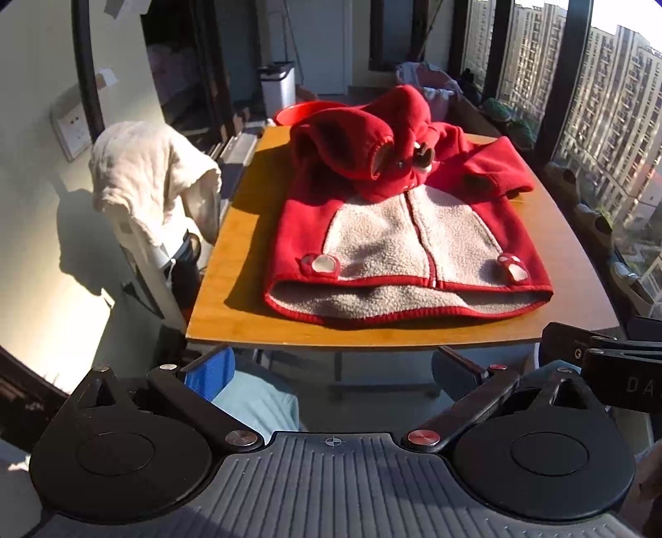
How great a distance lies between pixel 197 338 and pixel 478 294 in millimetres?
320

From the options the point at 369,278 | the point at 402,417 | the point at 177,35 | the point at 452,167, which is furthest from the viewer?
the point at 177,35

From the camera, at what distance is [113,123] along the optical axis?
0.523m

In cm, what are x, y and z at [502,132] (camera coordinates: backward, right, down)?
(-138.3, 92.8, -76.1)

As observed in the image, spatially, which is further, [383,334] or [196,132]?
[196,132]

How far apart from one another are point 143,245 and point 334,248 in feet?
1.058

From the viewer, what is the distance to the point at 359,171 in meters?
0.394

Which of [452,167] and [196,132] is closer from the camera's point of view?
[452,167]

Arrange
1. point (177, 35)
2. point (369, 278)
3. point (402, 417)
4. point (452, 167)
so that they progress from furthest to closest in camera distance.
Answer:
1. point (177, 35)
2. point (402, 417)
3. point (452, 167)
4. point (369, 278)

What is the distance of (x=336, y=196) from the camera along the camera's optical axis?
443 mm

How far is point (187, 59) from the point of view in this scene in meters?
1.736

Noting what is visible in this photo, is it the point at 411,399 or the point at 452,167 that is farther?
the point at 411,399

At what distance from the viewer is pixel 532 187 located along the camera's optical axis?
428 mm

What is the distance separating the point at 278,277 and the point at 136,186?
0.236 m

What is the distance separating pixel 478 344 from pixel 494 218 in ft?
0.679

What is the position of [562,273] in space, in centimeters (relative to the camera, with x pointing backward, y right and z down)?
(-36.7, 34.0, 0.2)

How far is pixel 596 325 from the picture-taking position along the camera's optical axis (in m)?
0.306

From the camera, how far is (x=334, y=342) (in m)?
0.314

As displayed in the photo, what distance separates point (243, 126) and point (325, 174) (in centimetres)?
153.1

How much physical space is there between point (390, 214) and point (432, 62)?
90.20 inches

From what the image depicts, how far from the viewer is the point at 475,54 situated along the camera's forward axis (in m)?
1.612

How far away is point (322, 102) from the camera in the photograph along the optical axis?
4.073 feet

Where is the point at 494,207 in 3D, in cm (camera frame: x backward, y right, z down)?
(-43.4, 25.7, -10.2)
